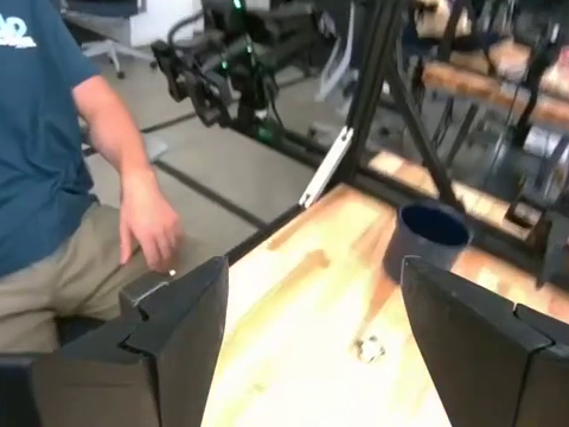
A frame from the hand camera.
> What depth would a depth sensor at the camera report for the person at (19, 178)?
69.1 cm
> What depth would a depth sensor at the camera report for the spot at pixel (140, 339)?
6.2 cm
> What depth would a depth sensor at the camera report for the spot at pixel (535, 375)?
6.0 cm
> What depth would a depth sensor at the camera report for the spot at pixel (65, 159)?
77.6 cm
